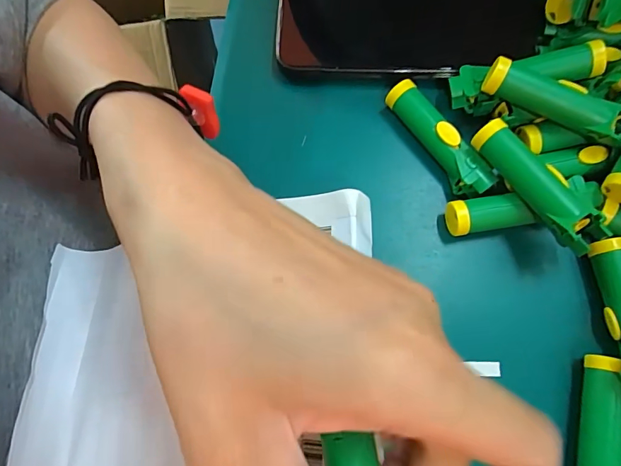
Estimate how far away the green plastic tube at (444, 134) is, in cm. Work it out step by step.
Edge pixels: (391, 88), (483, 193)
Actual size ~ 8.1 cm
Size in the image = sqrt((483 - 391)**2 + (193 - 88)**2) = 140 px
Focal length ~ 420 px
Depth = focal length * actual size / size in the image = 420 * 8.1 / 140 = 24.3 cm
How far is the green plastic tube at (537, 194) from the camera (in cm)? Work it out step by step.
Edge pixels: (478, 131), (587, 252)
Actual size ~ 8.5 cm
Size in the image = sqrt((587 - 478)**2 + (252 - 131)**2) = 163 px
Depth = focal length * actual size / size in the image = 420 * 8.5 / 163 = 21.9 cm
